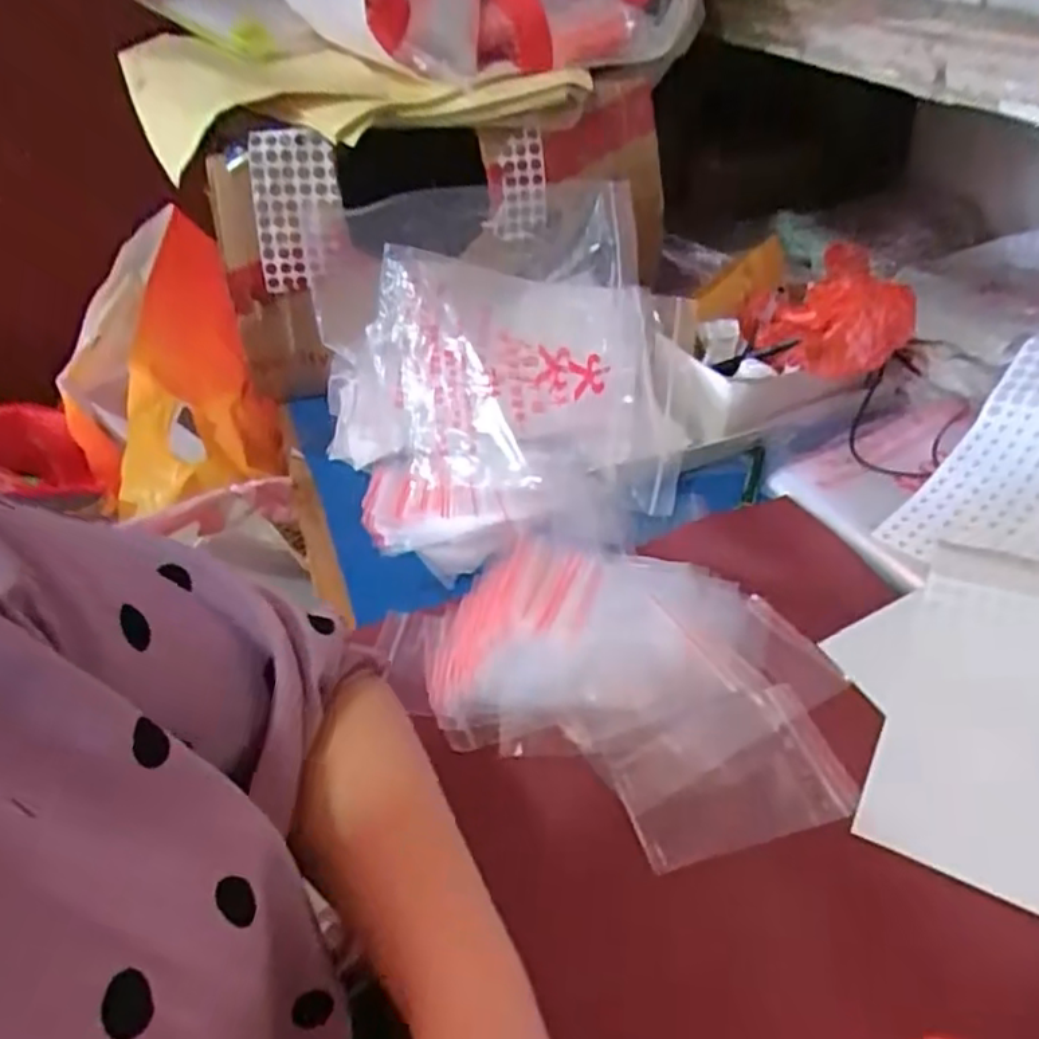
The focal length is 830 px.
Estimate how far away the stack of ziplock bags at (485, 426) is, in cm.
65.0
